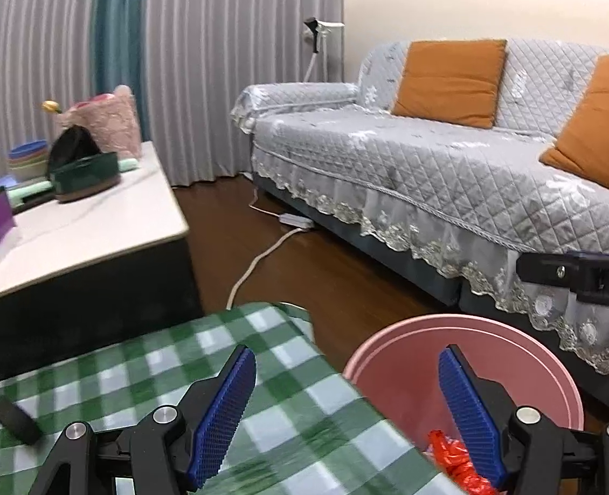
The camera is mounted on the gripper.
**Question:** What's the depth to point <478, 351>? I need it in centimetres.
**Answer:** ~35.8cm

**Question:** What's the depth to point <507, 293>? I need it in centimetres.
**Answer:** ~54.2cm

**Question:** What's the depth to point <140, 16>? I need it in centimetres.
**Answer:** ~148.4cm

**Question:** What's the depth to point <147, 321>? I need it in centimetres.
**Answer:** ~31.8cm

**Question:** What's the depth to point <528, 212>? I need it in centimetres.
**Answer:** ~47.7cm

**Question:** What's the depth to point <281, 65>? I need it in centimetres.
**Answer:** ~206.6cm

